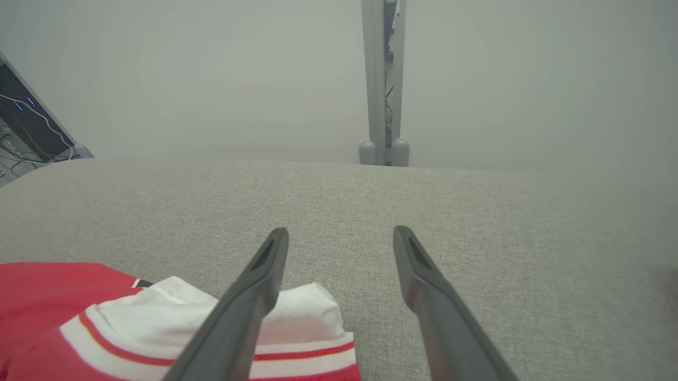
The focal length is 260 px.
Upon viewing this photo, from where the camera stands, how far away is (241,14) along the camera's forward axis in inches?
18.77

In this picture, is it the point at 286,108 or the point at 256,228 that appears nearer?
the point at 256,228

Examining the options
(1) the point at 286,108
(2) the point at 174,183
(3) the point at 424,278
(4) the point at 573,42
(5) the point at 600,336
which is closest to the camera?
(3) the point at 424,278

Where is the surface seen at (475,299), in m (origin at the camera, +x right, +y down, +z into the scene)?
(0.092, 0.058, 0.173)

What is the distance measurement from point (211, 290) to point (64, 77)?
2.968ft

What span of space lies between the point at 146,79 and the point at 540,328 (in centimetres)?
84.6

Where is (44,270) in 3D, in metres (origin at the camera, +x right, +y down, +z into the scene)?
(-0.244, 0.049, 0.207)

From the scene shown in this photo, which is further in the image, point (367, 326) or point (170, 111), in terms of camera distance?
point (170, 111)

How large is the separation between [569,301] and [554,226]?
2.94 inches

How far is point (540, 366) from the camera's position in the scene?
14.1cm

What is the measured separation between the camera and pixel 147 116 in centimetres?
70.2

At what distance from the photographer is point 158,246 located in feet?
0.794

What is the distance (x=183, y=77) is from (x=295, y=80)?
277 millimetres

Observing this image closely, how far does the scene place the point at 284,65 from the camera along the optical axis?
0.525m

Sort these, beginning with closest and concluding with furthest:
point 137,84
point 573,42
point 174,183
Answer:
point 174,183
point 573,42
point 137,84

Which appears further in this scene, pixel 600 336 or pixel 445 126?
pixel 445 126

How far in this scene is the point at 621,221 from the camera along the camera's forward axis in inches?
8.36

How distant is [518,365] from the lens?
14.2cm

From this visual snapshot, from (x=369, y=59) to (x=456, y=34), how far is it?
0.150m

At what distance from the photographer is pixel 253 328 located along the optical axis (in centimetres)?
7.1

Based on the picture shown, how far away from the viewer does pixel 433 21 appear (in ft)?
1.389

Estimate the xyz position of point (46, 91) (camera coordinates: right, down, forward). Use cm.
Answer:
(-85.4, -35.2, 72.0)

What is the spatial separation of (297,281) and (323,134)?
48.0cm
